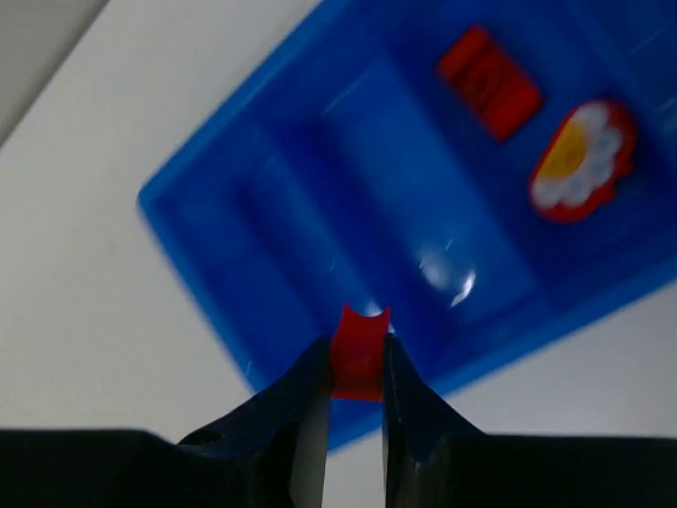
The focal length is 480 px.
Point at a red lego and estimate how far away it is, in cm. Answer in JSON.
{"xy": [484, 76], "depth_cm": 27.6}
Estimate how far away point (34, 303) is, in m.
0.474
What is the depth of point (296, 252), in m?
0.358
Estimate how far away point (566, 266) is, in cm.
29.1
